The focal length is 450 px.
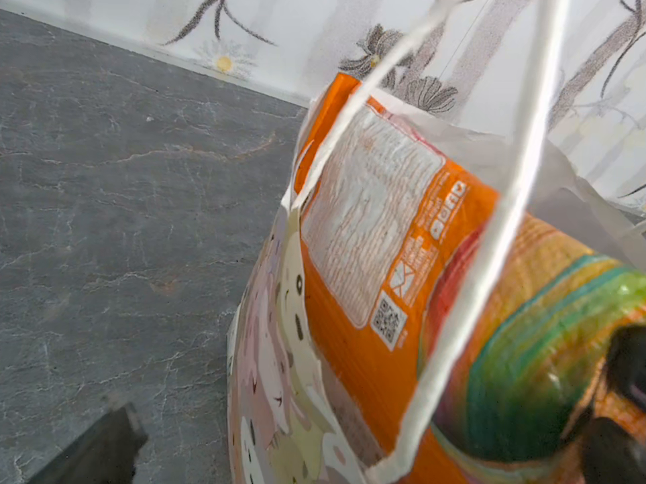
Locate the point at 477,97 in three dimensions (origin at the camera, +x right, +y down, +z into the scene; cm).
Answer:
(23.3, -20.3, 63.5)

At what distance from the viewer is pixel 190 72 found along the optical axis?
21.01 inches

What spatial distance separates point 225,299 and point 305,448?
0.252m

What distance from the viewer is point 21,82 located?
0.439 metres

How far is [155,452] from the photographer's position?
335 millimetres

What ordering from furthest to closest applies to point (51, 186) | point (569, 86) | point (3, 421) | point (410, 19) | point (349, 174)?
1. point (569, 86)
2. point (410, 19)
3. point (51, 186)
4. point (3, 421)
5. point (349, 174)

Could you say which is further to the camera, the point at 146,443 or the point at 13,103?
the point at 13,103

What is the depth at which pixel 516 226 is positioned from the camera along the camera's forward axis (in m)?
0.108

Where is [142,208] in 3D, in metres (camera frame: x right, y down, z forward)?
(-0.160, -0.031, 0.420)

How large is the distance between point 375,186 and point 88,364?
0.938 feet

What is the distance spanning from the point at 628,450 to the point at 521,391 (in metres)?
0.024

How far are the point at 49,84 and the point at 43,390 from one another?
0.914 ft

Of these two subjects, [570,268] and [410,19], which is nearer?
[570,268]

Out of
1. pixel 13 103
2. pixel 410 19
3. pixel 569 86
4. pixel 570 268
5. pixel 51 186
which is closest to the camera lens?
pixel 570 268

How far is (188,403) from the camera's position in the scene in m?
0.357

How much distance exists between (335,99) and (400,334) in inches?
3.62

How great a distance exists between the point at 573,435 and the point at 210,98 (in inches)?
19.94

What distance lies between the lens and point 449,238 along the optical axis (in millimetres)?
123

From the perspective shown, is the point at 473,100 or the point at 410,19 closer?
the point at 410,19

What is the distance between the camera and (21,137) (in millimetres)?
412

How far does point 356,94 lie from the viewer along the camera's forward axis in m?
0.167

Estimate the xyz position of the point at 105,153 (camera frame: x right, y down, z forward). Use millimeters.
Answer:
(-202, -80, 434)

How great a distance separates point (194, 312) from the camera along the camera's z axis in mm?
392
